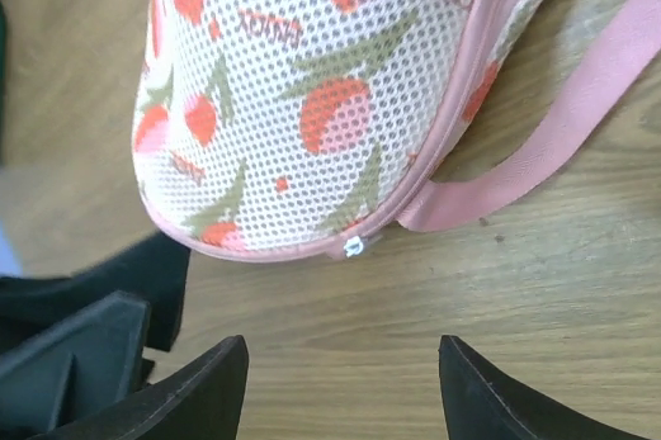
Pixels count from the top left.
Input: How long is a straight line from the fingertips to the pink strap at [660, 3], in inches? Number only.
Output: 6.0
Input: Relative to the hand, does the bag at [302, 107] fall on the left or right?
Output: left
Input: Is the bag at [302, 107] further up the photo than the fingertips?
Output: yes
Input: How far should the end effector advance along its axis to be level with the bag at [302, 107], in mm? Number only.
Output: 72
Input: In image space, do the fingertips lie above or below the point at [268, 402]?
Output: above
